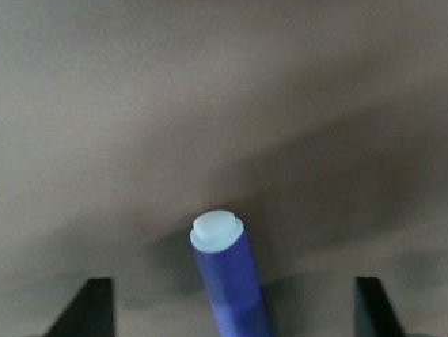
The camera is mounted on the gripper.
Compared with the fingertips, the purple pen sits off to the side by 0.004 metres to the right.
